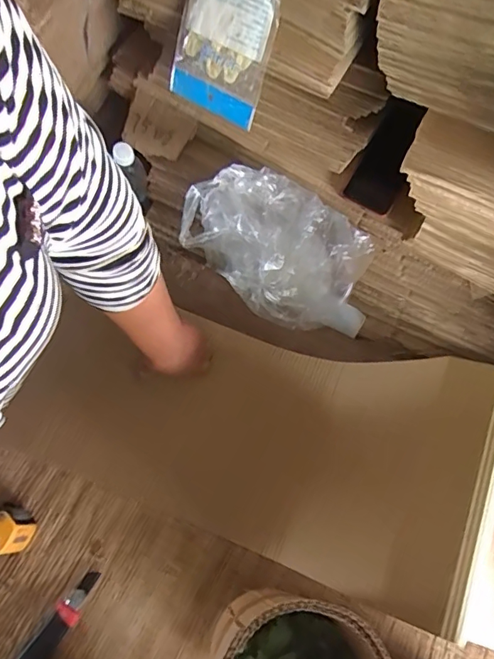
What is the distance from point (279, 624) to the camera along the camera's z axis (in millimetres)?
338

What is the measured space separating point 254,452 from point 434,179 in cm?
42.9

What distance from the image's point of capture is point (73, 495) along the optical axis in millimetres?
637

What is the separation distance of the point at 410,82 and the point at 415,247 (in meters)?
0.203

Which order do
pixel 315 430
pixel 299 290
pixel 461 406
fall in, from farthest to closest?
pixel 299 290
pixel 315 430
pixel 461 406

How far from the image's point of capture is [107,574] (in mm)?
600

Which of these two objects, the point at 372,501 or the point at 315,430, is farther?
the point at 315,430

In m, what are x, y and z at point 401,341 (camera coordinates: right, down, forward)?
(0.263, 0.021, 0.779)

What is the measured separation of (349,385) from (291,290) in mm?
167

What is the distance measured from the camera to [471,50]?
514 millimetres

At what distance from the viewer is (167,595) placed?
0.591 m

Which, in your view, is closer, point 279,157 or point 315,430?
point 315,430

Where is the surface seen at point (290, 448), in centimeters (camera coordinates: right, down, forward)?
(6.1, 16.8, 63.9)

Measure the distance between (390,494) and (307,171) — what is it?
1.558ft

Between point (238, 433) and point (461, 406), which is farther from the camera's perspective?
point (238, 433)

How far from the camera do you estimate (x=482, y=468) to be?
1.604 feet

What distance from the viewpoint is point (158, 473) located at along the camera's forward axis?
65.8 cm

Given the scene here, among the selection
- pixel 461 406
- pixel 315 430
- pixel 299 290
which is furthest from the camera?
pixel 299 290

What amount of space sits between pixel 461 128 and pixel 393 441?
0.396m

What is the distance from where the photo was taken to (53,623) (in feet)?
1.888

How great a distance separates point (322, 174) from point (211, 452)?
1.439 ft

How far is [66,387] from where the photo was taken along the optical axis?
0.688 m

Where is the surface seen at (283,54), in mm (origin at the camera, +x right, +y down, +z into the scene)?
(49, -352, 634)
